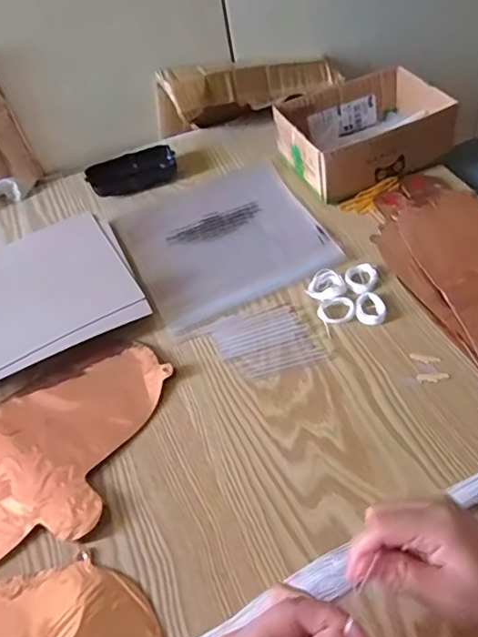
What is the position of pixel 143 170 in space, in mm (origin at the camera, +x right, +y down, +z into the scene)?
(-120, -189, 694)

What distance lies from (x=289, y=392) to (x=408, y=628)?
0.665 ft

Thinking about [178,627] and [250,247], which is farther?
[250,247]

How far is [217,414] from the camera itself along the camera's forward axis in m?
0.47

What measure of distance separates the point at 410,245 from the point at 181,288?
0.942ft

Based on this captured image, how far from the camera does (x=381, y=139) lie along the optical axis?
0.57m

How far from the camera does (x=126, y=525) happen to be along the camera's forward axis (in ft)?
1.37

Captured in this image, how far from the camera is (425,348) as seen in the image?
0.48 metres

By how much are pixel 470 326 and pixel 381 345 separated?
86 millimetres

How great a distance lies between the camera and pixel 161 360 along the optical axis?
0.51m

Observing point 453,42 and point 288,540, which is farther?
point 453,42

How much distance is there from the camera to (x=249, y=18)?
0.70m

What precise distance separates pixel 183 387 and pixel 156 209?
10.71 inches

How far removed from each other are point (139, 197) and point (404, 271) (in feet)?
1.14

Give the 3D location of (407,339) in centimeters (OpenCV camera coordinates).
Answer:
(16.1, 2.1, 48.6)

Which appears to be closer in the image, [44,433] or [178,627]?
[178,627]

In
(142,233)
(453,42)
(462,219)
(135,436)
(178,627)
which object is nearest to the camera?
(178,627)

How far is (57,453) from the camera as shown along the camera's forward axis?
0.46 m

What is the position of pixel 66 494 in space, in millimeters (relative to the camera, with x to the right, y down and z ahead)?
(-135, 141, 433)

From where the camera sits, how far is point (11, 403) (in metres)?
0.51

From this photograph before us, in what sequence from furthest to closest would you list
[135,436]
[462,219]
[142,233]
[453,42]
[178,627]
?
1. [453,42]
2. [142,233]
3. [462,219]
4. [135,436]
5. [178,627]

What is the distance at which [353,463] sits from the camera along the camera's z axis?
41.6cm

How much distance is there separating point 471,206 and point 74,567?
0.52 meters
